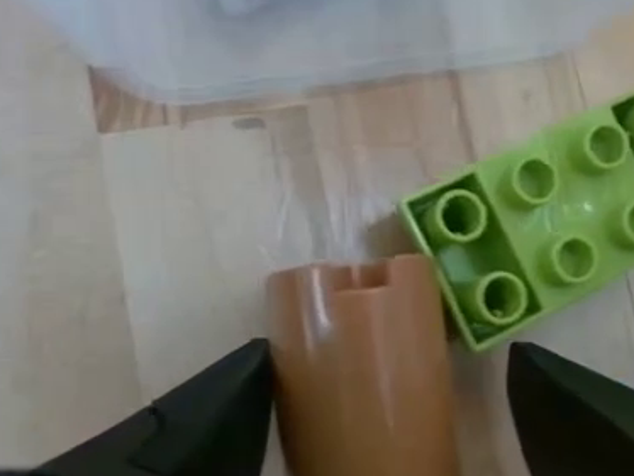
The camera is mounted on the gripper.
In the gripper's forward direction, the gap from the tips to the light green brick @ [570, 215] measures 0.8 centimeters.
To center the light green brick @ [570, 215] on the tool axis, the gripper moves 3.4 centimeters to the right and 2.8 centimeters up.
